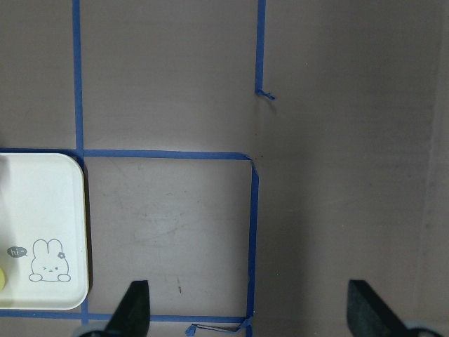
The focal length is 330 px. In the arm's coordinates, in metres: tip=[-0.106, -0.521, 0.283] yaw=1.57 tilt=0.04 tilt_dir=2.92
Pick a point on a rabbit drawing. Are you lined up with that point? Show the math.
Rabbit drawing: at (49, 265)
Spot straight below the gripper: (235, 194)
Offset right in the image ≈ -0.267 m
Offset up in the image ≈ -0.095 m
Image right, in the arm's axes = (cos(yaw), sin(yaw)) = (cos(1.57), sin(1.57)) = (0.001, 1.000)
Image up, in the arm's axes = (-sin(yaw), cos(yaw)) = (-1.000, 0.001)
Move = offset right × image right + offset up × image up = -0.267 × (0.001, 1.000) + (-0.095) × (-1.000, 0.001) = (0.095, -0.267) m
Target = tip + move = (-0.106, -0.521) + (0.095, -0.267) = (-0.011, -0.788) m
Length of the move = √(0.095² + (-0.267)²) = 0.283 m
Lined up (within 0.02 m)? 0.283 ≥ 0.02, so no
